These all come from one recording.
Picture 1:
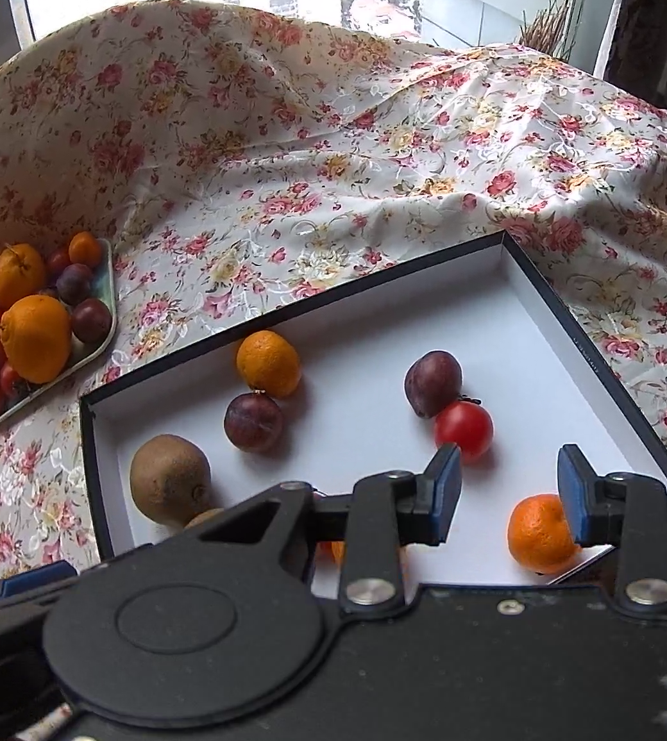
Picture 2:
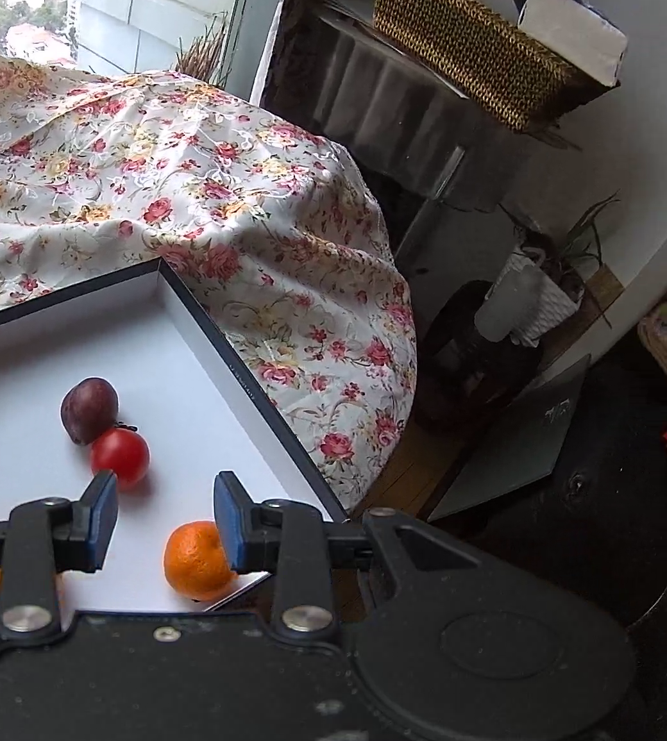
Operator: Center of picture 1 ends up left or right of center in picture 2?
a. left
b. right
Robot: a.
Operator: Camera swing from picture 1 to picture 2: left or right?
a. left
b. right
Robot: b.
